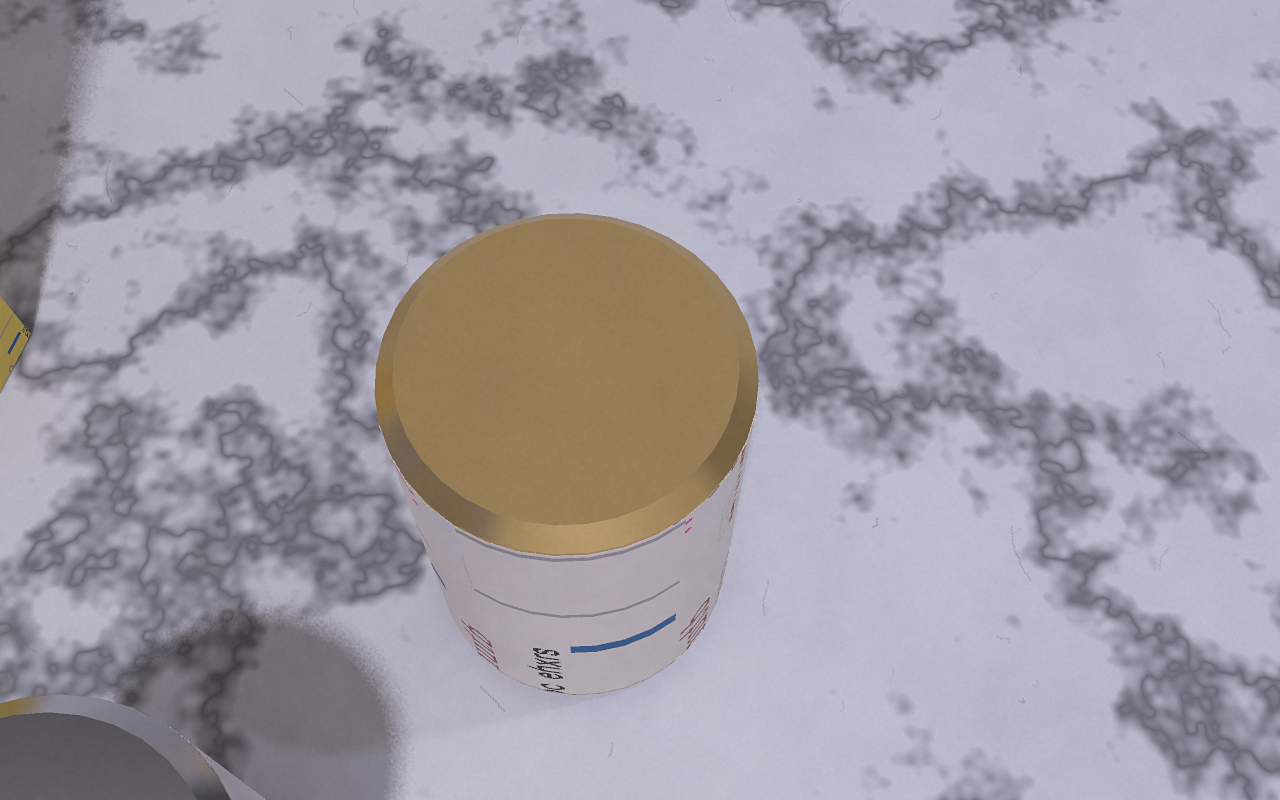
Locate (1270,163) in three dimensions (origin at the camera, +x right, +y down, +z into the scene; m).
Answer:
(0.193, -0.073, 0.415)

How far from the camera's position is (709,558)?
0.289m

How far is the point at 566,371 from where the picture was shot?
0.257m

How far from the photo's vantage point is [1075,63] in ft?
1.416

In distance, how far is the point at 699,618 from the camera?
0.327m

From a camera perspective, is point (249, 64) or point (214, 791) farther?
point (249, 64)

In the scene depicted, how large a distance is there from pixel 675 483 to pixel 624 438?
0.013 metres

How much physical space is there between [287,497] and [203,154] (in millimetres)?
119

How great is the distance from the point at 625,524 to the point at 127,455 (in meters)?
0.185

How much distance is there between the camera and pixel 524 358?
0.846 feet

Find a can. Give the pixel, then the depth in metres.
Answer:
[571,443], 0.250 metres

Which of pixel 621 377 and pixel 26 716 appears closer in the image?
pixel 26 716

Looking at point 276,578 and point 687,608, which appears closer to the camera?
point 687,608

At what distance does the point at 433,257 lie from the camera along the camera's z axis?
1.303ft

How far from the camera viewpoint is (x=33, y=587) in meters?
0.351

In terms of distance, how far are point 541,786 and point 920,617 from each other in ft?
0.347

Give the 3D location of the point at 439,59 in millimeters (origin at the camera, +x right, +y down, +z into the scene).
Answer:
(-64, -108, 430)

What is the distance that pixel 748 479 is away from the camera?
0.367 m
